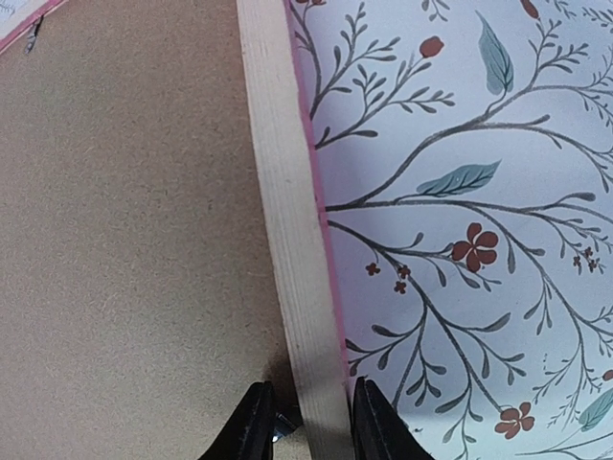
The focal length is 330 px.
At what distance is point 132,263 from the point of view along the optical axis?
100 mm

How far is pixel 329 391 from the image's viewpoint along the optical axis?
3.70 inches

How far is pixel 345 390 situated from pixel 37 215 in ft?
0.45

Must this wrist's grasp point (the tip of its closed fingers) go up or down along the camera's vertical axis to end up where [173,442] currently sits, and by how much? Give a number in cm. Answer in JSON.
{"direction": "down", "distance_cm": 3.2}

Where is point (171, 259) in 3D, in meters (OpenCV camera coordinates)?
(-0.044, 0.010, 0.098)

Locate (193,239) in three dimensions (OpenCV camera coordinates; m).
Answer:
(-0.035, 0.003, 0.097)

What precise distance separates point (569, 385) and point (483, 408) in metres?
0.04

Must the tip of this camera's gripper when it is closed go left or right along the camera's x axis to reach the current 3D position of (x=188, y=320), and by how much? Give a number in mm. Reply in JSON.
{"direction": "left", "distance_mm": 40}

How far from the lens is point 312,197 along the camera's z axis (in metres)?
0.10

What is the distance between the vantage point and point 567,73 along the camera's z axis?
0.09 meters

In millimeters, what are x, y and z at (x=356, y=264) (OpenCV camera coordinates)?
(15, 11, 101)

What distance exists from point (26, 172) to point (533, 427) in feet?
0.79

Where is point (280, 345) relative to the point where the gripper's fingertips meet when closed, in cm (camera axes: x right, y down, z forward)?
(-1.0, -1.6, 0.3)

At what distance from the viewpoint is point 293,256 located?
9.5 cm

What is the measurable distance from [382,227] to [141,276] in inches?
3.18

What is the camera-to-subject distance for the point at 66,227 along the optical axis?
10.3cm

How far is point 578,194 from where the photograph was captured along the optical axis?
0.09 metres

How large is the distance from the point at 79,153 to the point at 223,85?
0.06 metres

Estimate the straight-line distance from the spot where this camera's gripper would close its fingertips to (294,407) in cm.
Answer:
1.1

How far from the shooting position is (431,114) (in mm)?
95

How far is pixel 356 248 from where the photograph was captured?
10.1 centimetres

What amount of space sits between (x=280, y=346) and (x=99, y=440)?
0.11 m
